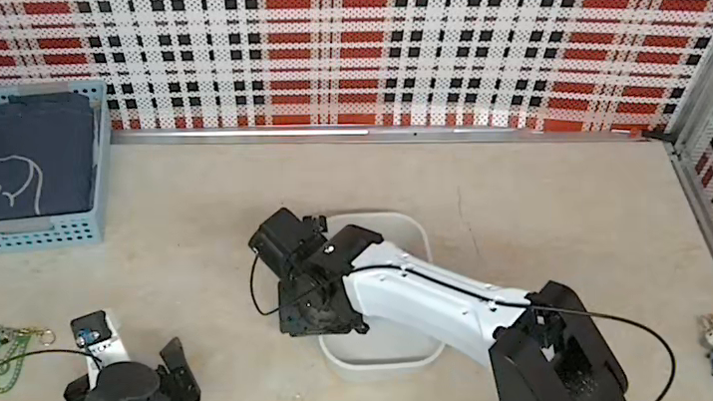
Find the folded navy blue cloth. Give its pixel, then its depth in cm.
(27, 158), 109.6 cm
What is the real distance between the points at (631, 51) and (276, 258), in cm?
72.9
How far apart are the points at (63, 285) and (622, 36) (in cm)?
93.7
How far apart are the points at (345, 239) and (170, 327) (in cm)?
37.4
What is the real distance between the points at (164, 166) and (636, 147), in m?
0.81
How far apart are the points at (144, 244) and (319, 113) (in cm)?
38.8
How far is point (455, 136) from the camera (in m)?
1.31
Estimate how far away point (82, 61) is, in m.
1.18
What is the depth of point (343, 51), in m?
1.17
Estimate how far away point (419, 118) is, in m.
1.27
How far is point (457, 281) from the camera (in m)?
0.64
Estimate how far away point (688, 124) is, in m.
1.22
